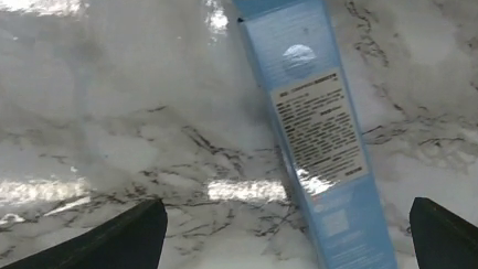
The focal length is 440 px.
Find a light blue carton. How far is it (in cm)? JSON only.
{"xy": [279, 13], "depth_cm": 18.2}
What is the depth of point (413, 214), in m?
0.147
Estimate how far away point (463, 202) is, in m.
0.274
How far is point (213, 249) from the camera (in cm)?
23.7
